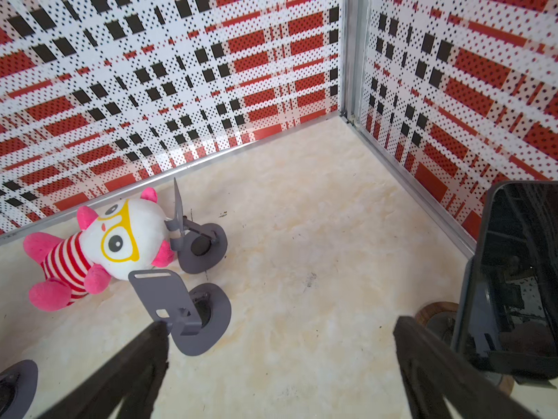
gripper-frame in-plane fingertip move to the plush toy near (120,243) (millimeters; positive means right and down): [-221, 104]
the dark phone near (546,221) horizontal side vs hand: right
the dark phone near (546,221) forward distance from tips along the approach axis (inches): 2.9
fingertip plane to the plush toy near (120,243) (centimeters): 20.8
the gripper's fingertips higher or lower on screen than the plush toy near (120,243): lower
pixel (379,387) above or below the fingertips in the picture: below
